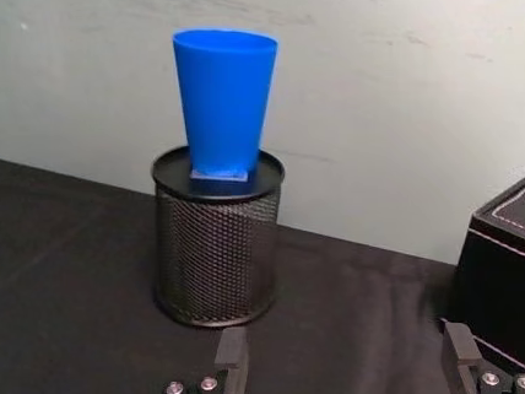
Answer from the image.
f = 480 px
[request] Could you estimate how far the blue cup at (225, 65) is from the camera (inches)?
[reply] 10.5 in.
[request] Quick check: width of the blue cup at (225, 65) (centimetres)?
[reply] 5.1 cm.
